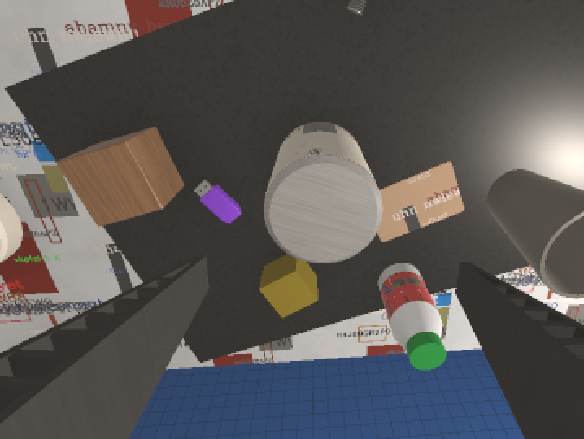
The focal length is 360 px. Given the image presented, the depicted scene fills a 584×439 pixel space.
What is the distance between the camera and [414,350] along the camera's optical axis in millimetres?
269

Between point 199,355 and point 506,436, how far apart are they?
0.597m

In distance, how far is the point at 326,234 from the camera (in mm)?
223

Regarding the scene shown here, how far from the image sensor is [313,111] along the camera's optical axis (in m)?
0.298

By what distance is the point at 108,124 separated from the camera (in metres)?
0.314

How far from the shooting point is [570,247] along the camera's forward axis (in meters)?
0.267

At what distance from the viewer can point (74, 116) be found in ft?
1.029

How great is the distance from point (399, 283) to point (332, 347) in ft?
0.435

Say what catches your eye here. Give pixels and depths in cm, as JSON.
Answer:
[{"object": "card", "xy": [418, 202], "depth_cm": 32.6}, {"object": "cube", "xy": [288, 285], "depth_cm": 32.7}, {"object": "cup", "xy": [579, 246], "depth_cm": 26.1}, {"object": "plug", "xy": [218, 202], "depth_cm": 32.8}, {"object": "bottle", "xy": [412, 316], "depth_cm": 28.9}, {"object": "can", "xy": [322, 195], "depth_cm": 21.2}]

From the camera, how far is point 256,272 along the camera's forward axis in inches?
14.56

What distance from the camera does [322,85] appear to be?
0.949 ft

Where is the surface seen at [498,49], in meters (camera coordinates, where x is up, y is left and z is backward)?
(0.135, -0.165, -0.268)

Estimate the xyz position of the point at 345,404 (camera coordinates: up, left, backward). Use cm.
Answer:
(-38.3, -11.5, -72.2)
